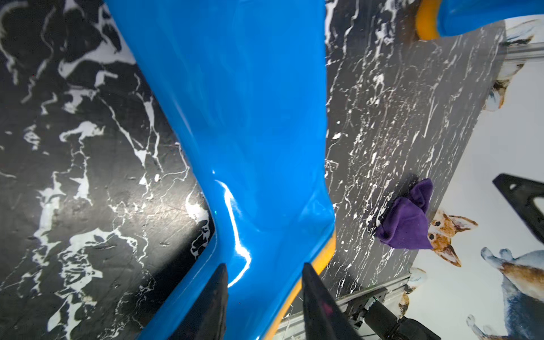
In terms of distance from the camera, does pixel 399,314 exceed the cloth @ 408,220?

yes

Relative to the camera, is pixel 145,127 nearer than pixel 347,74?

yes

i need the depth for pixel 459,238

0.605 metres

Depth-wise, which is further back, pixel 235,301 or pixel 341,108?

pixel 341,108

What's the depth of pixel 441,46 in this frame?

0.334 metres

